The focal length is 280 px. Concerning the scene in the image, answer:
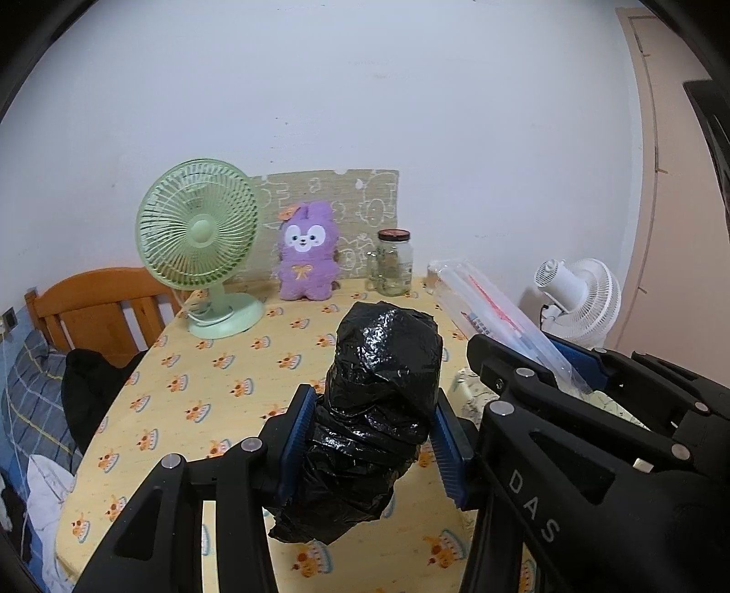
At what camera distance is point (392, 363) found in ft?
0.291

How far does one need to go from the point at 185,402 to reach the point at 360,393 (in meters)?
0.367

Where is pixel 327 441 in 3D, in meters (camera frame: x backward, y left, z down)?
(-0.085, 0.013, 0.040)

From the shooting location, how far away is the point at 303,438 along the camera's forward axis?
0.083 meters

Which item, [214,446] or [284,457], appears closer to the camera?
[284,457]

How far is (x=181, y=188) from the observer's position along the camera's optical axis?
313 millimetres

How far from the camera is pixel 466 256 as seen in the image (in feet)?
2.405

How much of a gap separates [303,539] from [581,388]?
0.134 meters

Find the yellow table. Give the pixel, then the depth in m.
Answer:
[219, 365], 0.407 m

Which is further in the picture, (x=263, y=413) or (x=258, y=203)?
(x=258, y=203)

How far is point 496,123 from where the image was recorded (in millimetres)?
552

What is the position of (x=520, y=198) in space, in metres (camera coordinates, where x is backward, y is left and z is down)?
(-0.663, -0.435, -0.343)

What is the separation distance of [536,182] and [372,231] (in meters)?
0.512

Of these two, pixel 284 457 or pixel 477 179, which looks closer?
pixel 284 457

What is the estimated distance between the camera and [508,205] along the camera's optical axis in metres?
0.671

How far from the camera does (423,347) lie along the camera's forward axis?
3.69 inches

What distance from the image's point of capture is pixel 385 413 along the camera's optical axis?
0.088 metres

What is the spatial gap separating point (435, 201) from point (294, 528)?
2.326ft
